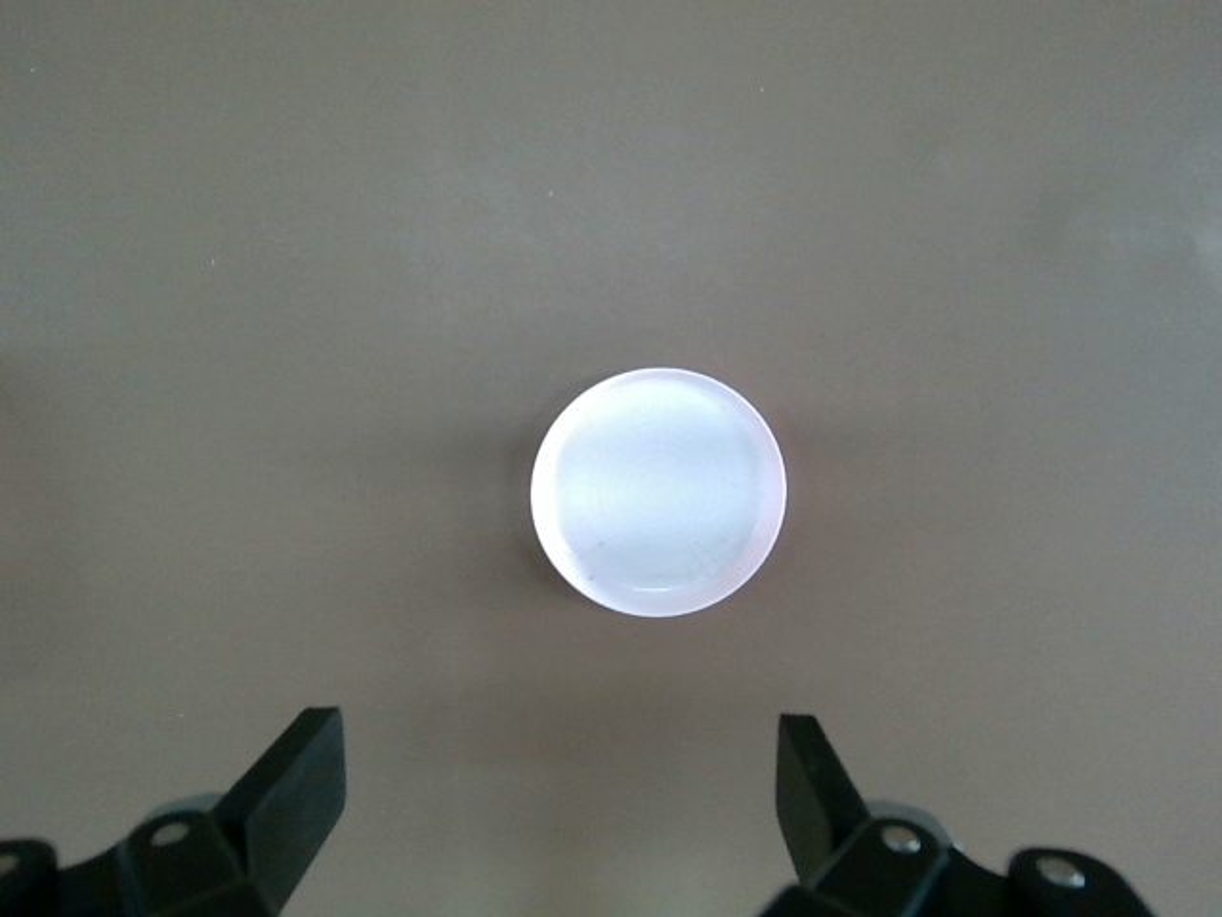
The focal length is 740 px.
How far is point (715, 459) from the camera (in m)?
0.548
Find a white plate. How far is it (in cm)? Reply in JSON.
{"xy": [659, 469], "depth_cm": 54.8}
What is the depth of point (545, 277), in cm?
52.4
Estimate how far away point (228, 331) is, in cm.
52.3
